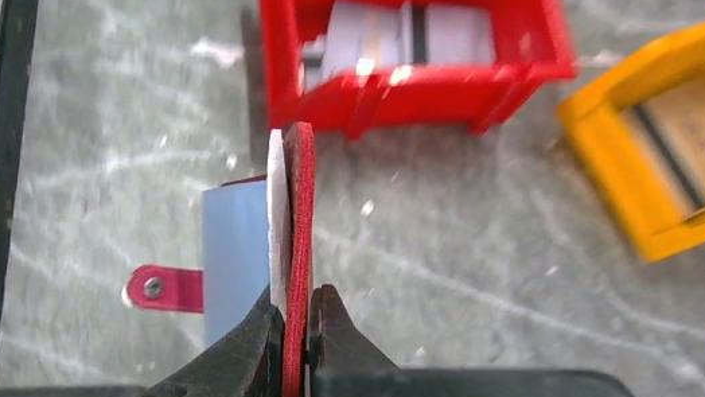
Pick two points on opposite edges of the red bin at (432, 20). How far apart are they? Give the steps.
True span: about 18.4 cm
Endpoints: (263, 28), (563, 15)
Span in pixels = sqrt((563 - 263)^2 + (28 - 15)^2) = 300 px
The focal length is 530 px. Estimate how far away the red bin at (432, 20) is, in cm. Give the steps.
Distance = focal length * true span / span in pixels = 530 * 18.4 / 300 = 32.5 cm
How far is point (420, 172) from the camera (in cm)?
36.2
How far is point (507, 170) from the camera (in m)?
0.370
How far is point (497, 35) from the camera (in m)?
0.378
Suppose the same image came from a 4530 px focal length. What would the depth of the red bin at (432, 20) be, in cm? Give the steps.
Distance = focal length * true span / span in pixels = 4530 * 18.4 / 300 = 277.8 cm
